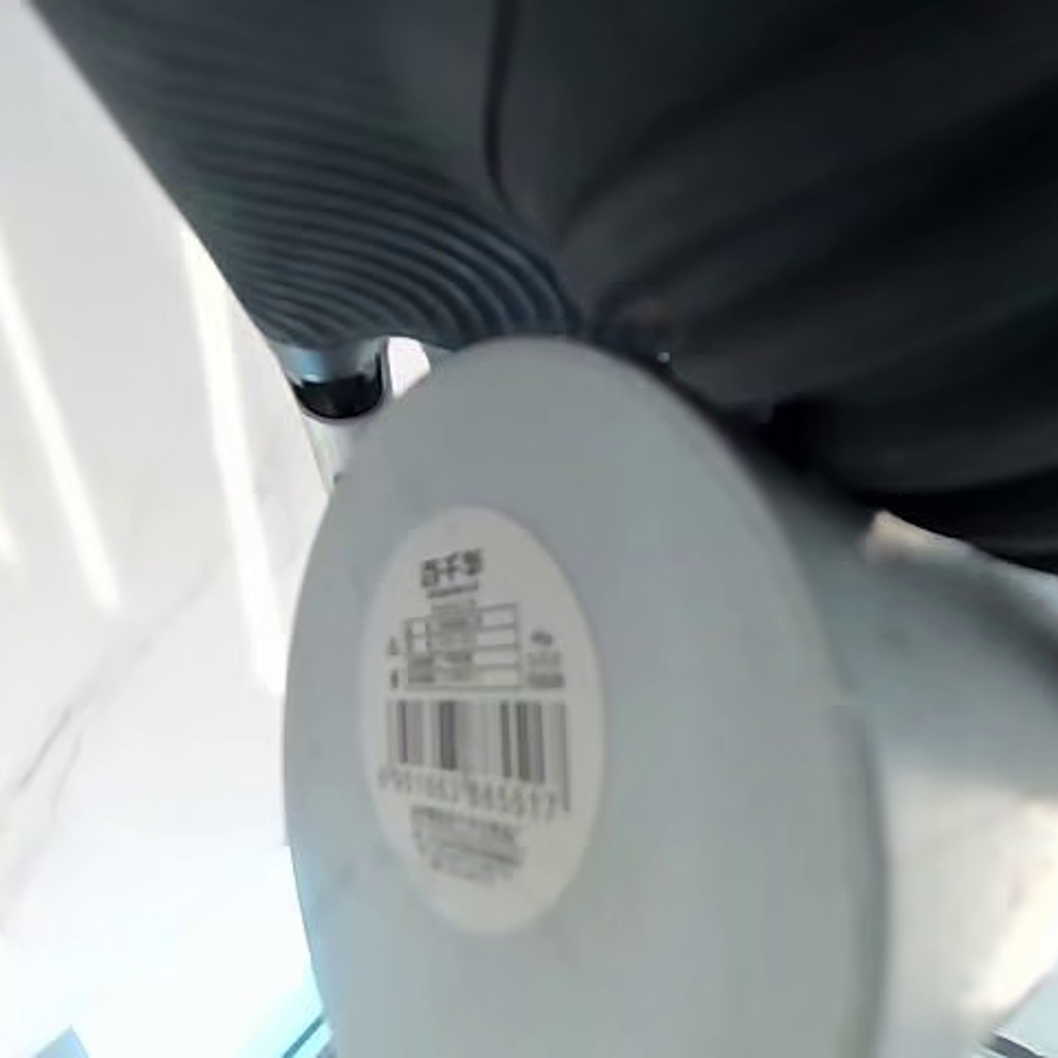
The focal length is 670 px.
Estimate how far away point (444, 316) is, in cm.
8.5
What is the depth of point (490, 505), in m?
0.077
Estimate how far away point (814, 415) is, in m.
0.063
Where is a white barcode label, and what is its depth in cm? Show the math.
Location: (483, 695)
Edges: (482, 510), (482, 931)
Apparent size = 931 - 510 = 421 px
Physical size ≈ 4.8 cm
Depth = focal length · physical size / apparent size = 670 · 4.8 / 421 = 7.6 cm
